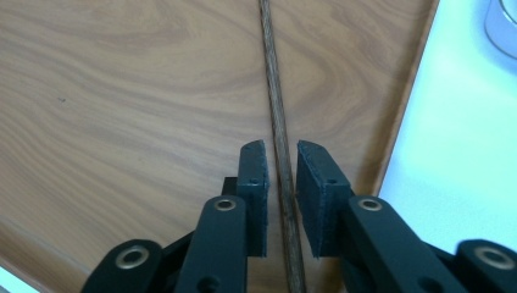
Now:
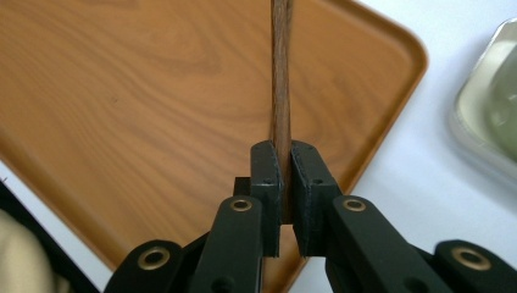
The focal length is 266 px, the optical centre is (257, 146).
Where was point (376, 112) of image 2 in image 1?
[395, 41]
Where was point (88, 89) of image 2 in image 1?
[25, 94]
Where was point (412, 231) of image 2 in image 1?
[482, 178]
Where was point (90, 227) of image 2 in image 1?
[60, 270]
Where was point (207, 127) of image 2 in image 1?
[187, 106]
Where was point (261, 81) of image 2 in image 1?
[242, 35]
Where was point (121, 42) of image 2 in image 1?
[56, 27]
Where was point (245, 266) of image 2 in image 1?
on the gripper
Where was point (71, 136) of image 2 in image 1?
[14, 157]
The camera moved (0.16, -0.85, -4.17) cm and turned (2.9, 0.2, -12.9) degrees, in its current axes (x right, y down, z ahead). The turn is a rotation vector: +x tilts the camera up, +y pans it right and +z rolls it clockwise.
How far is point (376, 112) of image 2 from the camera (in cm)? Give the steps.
Match in image 1: (395, 41)
Lens distortion: small
With the camera's turn undone = (395, 41) rotated by (-2.9, -0.2, 12.9) degrees = (410, 89)
Parallax in x = 410 − 376 = 34 px
Pixels from centre = 410 − 257 = 153 px
Depth = (focal length × move right − pixels from centre × move ahead) ÷ parallax = (266 × 0.16 − 153 × (-4.17)) ÷ 34 = (42.56 − (-638.01)) ÷ 34 = 680.57 ÷ 34 = 20.0 cm
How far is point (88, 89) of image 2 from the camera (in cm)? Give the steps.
Match in image 1: (25, 94)
Lens distortion: small
With the camera's turn undone = (25, 94) rotated by (-2.9, -0.2, 12.9) degrees = (42, 58)
Parallax in x = 42 − 88 = -46 px
Pixels from centre = 42 − 257 = -215 px
Depth = (focal length × move right − pixels from centre × move ahead) ÷ parallax = (266 × 0.16 − (-215) × (-4.17)) ÷ (-46) = (42.56 − 896.55) ÷ (-46) = -853.99 ÷ (-46) = 18.6 cm
